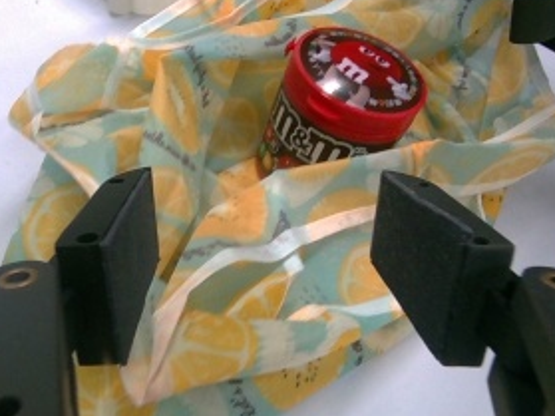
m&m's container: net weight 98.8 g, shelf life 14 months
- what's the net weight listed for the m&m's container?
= 98.8 g
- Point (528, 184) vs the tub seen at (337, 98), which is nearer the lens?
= tub seen at (337, 98)
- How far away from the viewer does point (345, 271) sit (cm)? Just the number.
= 18.7
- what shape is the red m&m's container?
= it's a short cylinder with a round lid.
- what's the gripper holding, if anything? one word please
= nothing
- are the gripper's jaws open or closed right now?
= they're wide open
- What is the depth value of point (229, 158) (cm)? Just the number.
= 23.7
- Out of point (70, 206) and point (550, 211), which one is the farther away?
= point (550, 211)
